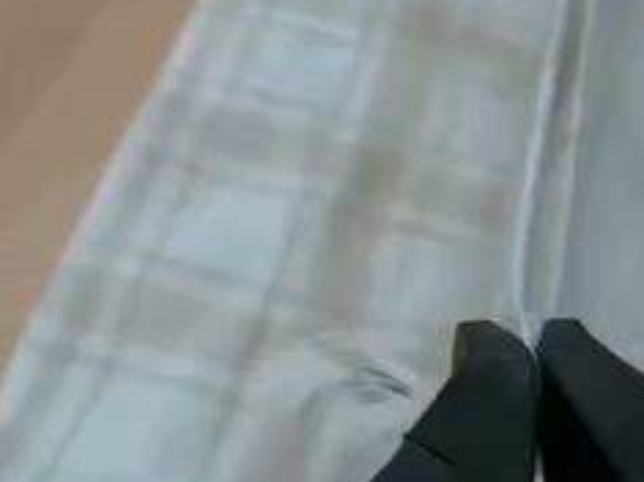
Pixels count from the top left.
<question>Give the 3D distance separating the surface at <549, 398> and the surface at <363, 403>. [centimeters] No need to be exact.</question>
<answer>They're about 20 cm apart.</answer>
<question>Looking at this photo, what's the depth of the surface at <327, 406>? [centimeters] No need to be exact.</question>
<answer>That's 28 cm.</answer>
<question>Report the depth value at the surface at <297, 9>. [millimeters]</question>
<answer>About 348 mm from the camera.</answer>
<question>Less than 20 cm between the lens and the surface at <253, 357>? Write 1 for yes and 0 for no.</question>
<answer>0</answer>
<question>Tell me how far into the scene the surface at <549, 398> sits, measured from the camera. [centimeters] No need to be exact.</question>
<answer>The surface at <549, 398> sits about 8 cm away.</answer>
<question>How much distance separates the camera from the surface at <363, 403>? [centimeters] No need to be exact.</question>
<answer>I'd say 28 cm.</answer>
